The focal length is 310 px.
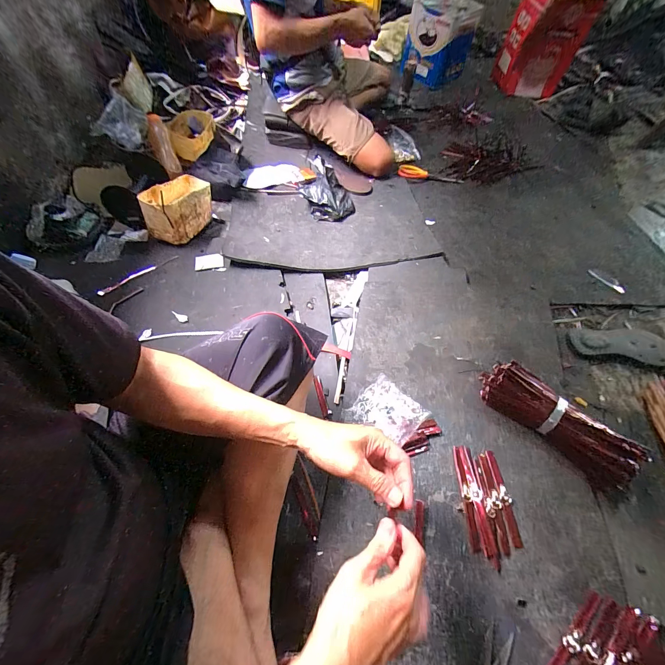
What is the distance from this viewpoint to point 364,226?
3.147 feet

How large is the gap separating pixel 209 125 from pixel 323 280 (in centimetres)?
72.4

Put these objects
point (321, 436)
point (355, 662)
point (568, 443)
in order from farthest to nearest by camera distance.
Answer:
point (568, 443) → point (321, 436) → point (355, 662)

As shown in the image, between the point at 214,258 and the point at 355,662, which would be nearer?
the point at 355,662

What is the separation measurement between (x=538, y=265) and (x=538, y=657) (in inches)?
31.05

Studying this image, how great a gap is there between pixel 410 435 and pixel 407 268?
0.43 meters

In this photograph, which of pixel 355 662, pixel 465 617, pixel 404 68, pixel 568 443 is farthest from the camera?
pixel 404 68

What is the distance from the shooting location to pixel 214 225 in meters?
0.92

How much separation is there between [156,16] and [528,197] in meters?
1.48

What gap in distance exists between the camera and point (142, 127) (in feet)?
3.14

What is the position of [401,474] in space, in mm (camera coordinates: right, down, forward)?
(79, 162, 356)

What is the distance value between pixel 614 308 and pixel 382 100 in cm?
122.1

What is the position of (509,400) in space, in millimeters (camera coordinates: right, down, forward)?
(327, 125, 579)

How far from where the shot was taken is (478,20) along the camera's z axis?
1.45 meters

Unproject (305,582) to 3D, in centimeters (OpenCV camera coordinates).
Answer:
(-4.0, 36.2, 45.3)

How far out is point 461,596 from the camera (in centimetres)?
43.2

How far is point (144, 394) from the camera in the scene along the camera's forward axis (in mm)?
351

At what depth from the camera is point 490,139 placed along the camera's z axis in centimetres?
117.7

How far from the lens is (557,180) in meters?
1.05

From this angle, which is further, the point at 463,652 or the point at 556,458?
the point at 556,458

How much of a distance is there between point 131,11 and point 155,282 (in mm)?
1123

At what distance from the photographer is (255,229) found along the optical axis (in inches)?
36.69

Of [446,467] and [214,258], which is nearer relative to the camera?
[446,467]
